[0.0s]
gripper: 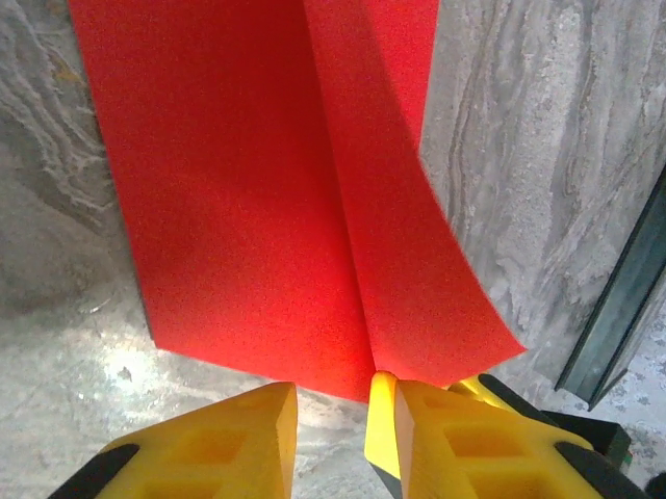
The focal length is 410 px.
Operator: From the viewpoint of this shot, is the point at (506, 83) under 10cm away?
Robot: No.
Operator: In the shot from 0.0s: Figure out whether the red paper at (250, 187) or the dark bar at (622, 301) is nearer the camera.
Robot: The closer one is the red paper.
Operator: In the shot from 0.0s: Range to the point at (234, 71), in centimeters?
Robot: Depth: 8.8cm.
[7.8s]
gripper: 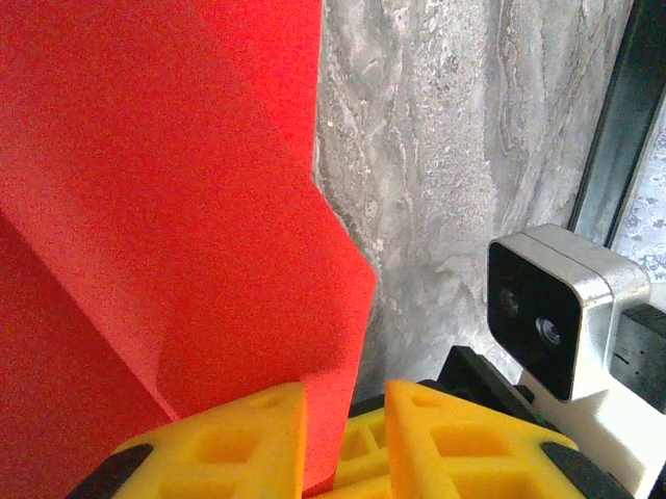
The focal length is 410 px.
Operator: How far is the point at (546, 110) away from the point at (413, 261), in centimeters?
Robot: Approximately 15.0cm.
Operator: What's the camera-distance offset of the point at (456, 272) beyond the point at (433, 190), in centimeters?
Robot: Just about 4.8cm.
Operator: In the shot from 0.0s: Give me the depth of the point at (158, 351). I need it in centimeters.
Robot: Roughly 10.9cm.
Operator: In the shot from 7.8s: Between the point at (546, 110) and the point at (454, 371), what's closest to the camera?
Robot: I'd say the point at (454, 371).
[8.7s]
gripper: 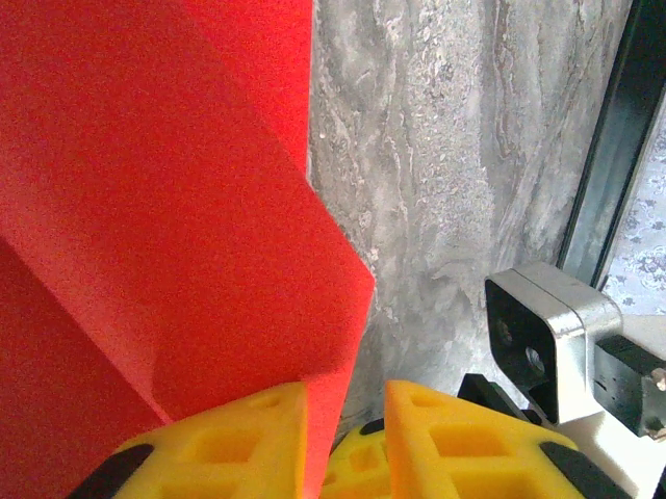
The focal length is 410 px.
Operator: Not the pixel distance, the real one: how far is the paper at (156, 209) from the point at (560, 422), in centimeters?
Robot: About 13.4cm, straight-line.
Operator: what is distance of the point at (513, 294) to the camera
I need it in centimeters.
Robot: The point at (513, 294) sits about 13.3cm away.
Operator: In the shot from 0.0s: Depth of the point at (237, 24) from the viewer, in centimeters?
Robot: The camera is 8.5cm from the point at (237, 24).
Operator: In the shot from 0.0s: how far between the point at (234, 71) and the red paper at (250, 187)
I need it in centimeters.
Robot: I'd say 2.7cm.
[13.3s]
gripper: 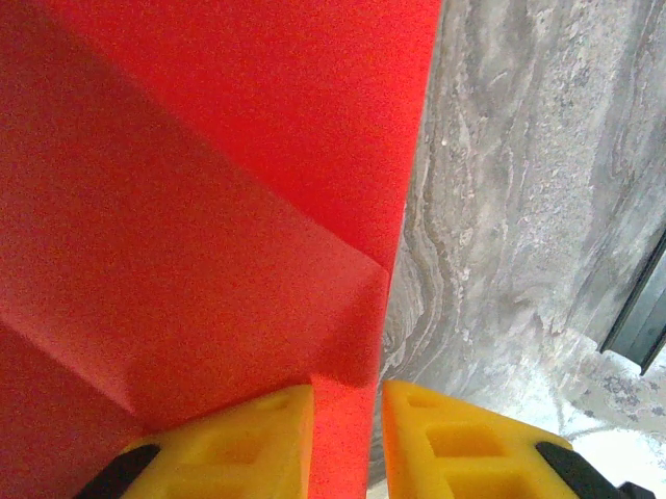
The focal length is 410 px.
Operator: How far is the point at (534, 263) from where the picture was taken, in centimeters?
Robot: Estimated at 16.1cm.
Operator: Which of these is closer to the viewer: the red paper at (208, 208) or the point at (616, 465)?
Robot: The red paper at (208, 208) is in front.
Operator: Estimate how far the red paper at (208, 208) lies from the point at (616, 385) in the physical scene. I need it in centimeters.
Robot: About 70.6cm, straight-line.
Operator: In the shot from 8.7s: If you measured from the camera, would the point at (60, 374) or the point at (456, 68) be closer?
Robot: The point at (60, 374).
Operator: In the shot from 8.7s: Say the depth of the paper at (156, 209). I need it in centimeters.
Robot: 5.9cm or so.
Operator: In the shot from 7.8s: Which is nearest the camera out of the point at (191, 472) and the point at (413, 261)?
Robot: Going with the point at (191, 472).
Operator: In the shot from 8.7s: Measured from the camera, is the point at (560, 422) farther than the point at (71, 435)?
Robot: Yes.
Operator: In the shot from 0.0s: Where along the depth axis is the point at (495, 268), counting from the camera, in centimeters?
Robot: 23.5cm or so.
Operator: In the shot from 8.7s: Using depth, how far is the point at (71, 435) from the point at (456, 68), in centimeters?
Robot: Around 14.6cm.
